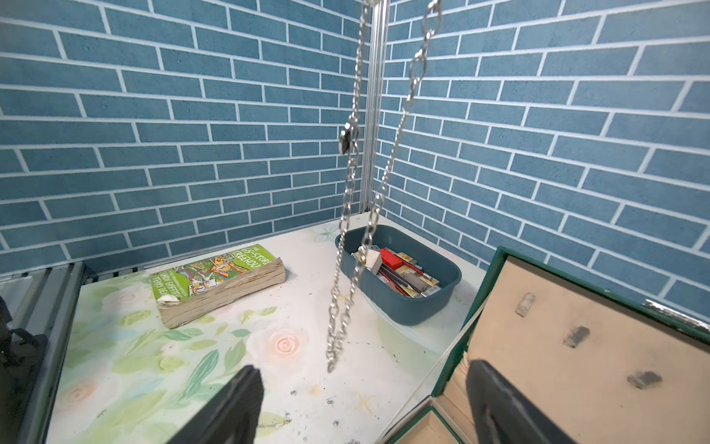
Distance of the box @ (573, 367) from the gripper fingertips? (Unit: cm)
Answer: 22.4 cm
